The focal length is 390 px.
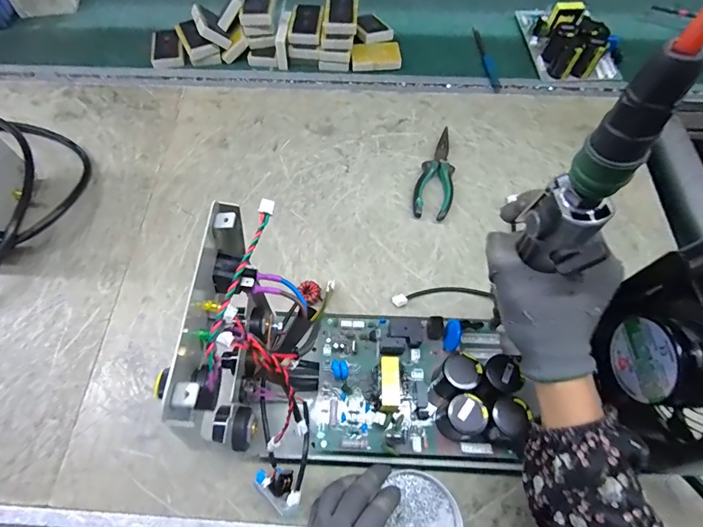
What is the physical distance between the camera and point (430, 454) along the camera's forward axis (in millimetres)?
368

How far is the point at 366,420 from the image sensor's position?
1.235ft

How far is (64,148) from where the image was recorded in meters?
0.568

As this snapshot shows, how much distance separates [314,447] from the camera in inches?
14.49

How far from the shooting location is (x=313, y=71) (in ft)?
2.192

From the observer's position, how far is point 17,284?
46.5 centimetres

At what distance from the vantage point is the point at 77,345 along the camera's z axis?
437 millimetres

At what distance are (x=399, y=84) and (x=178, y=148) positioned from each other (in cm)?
36.9

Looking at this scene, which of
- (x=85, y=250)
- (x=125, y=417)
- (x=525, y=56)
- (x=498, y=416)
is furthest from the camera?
(x=525, y=56)

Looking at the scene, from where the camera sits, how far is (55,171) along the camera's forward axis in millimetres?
557

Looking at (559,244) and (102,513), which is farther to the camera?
(102,513)

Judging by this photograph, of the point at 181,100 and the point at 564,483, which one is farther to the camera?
the point at 181,100

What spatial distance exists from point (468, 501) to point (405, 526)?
6.6 centimetres

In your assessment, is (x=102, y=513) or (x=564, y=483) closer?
(x=564, y=483)

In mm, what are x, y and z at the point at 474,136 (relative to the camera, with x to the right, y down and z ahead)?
(184, -191, 604)

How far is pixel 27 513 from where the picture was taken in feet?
1.174

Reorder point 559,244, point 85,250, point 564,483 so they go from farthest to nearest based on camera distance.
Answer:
point 85,250 > point 564,483 > point 559,244

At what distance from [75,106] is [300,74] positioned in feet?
1.213

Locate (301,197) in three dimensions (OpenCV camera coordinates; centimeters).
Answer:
(-7.2, -9.2, 54.7)

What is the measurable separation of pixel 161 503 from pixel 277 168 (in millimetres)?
429

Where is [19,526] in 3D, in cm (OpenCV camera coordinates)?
(-31.9, 25.3, 35.3)

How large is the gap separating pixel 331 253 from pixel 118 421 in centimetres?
30.6

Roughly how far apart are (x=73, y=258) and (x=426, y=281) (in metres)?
0.455
